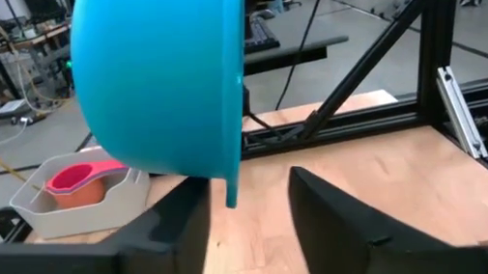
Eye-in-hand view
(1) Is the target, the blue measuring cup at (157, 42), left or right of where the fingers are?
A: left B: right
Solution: A: left
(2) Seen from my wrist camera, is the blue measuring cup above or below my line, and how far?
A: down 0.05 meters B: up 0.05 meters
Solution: B: up 0.05 meters
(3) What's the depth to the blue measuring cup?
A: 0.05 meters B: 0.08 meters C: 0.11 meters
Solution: B: 0.08 meters
